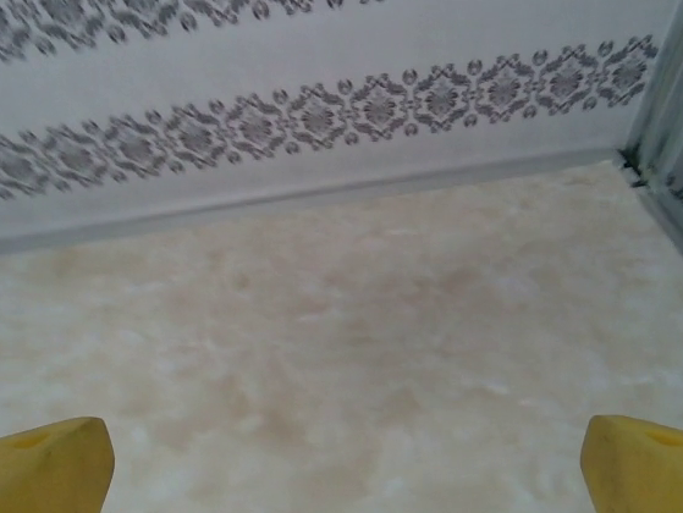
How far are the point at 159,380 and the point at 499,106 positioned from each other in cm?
39.5

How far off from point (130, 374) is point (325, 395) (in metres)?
0.16

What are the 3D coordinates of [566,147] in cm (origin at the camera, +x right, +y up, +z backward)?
(23.9, 11.6, -50.8)

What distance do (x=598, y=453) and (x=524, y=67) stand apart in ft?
1.41

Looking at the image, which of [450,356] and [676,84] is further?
[676,84]

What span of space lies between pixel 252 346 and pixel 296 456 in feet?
0.32

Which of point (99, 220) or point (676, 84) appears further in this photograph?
point (99, 220)

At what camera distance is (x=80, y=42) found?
39.2 centimetres

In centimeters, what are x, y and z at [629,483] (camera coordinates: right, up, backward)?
(4.8, -3.8, -7.9)

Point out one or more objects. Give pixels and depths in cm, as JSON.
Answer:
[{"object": "grey metal corner post", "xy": [675, 72], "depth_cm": 44.0}]

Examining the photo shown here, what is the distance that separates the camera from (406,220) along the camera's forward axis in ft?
1.50

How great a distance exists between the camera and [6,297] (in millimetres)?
452

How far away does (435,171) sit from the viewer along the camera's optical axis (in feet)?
1.67

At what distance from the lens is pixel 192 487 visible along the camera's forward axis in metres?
0.32

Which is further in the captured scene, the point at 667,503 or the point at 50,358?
the point at 50,358

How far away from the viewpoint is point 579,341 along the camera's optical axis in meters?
0.35

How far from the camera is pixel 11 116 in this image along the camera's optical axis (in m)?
0.43

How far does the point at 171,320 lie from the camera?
411mm
